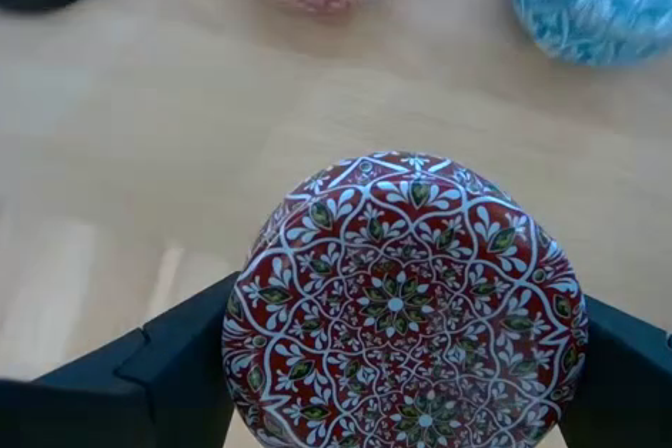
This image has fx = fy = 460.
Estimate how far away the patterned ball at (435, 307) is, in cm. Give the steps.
Physical span: about 5.9 cm
Edges: (227, 309), (583, 307)
Span in the image = sqrt((583 - 227)^2 + (309 - 307)^2) = 356 px
Distance from the camera = focal length * physical span / span in the image = 460 * 5.9 / 356 = 7.6 cm
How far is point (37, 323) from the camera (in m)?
0.303
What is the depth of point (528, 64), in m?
0.163
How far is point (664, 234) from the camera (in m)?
0.158
